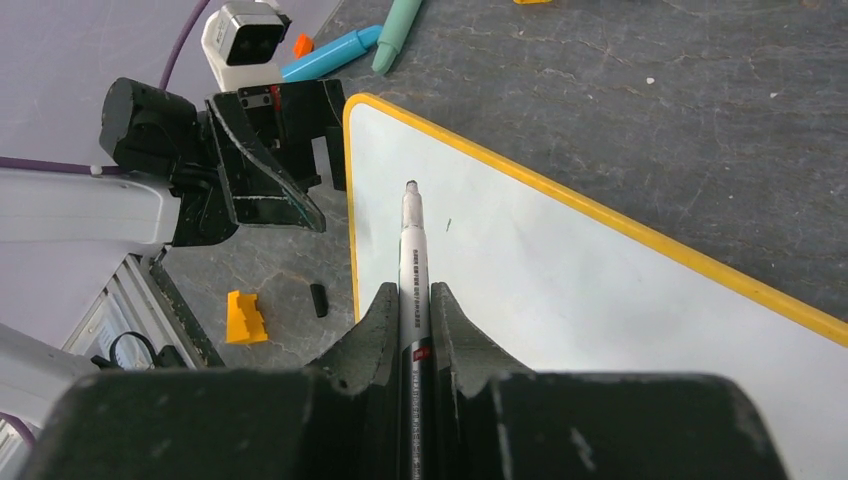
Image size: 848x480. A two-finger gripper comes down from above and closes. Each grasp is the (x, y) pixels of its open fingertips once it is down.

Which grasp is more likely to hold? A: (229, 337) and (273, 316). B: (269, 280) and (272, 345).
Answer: A

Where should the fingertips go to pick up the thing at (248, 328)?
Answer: [[250, 286], [251, 350]]

